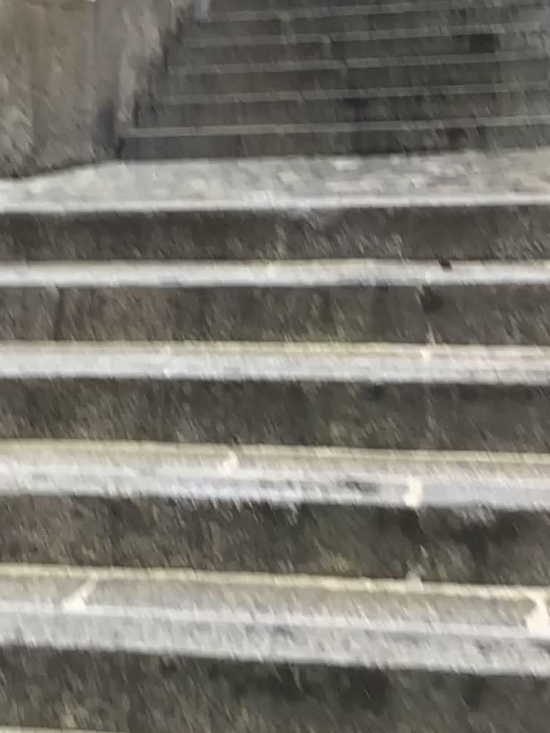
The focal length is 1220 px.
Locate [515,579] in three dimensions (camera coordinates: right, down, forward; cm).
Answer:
(43, 37, 226)

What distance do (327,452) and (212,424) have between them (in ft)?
0.86

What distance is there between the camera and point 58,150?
4.60 metres

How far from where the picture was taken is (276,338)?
2.82 m

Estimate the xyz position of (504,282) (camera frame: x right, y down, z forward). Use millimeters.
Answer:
(534, -198, 2867)

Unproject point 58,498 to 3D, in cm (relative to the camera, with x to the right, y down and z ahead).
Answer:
(-42, 26, 243)

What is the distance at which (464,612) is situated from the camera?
2198mm

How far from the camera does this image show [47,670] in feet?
6.99

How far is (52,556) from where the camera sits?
2.42 m

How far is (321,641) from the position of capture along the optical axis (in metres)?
2.13

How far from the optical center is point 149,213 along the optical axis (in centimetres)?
328

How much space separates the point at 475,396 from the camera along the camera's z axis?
259 centimetres

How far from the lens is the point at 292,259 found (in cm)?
305
